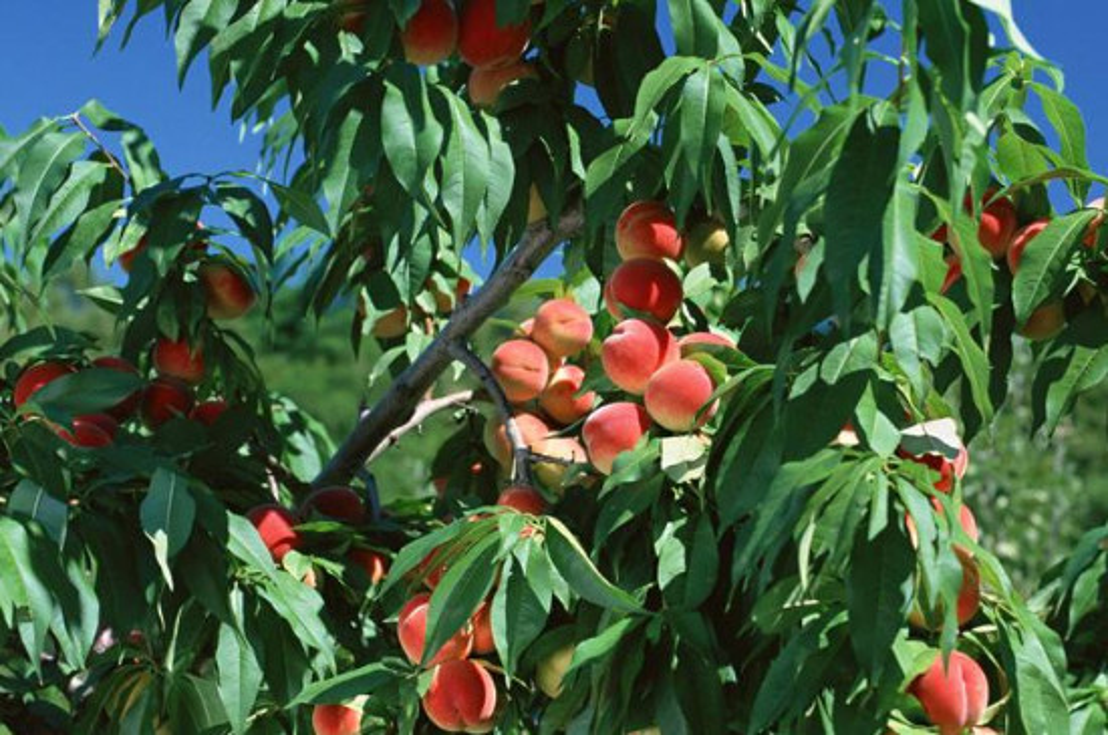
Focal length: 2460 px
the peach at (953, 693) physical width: 6.8 centimeters
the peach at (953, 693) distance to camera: 218.3 centimeters
